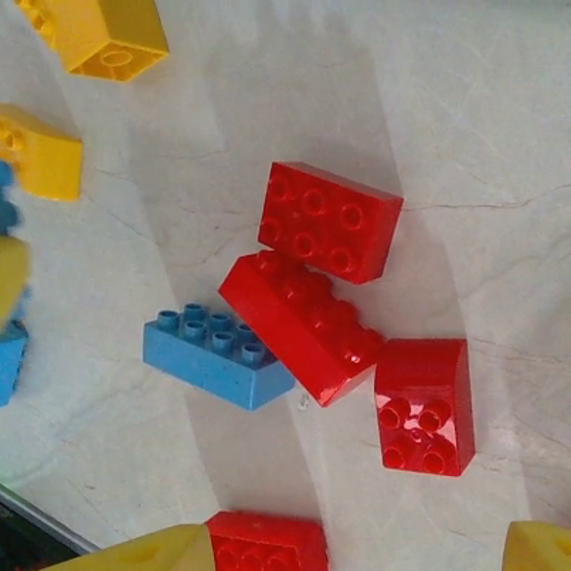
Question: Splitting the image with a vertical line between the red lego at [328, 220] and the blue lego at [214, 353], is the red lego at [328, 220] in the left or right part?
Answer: right

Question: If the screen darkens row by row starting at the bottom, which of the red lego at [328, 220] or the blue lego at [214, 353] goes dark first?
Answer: the blue lego

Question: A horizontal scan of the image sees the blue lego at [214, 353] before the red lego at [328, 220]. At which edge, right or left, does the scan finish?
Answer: right

